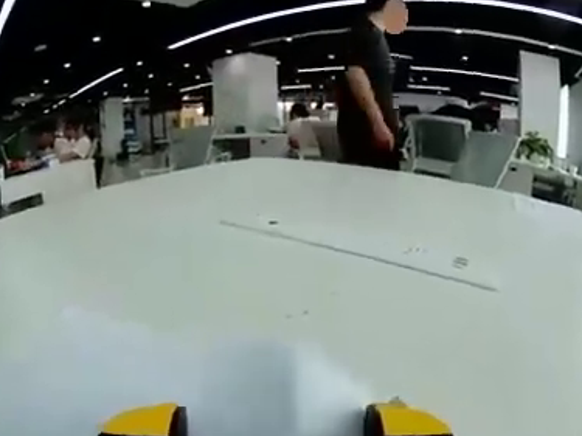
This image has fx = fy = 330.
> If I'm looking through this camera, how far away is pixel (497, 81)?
496.9 centimeters.
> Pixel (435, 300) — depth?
20.5 centimeters.
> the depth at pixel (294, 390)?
13.0 centimeters.
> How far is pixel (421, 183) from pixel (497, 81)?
622.6 centimeters.
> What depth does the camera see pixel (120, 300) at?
20.1 centimeters.
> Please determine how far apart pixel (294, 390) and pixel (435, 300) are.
12.6 centimeters.
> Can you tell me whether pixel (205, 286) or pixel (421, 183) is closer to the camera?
Pixel (205, 286).
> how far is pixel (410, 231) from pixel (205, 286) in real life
23.0 centimeters.
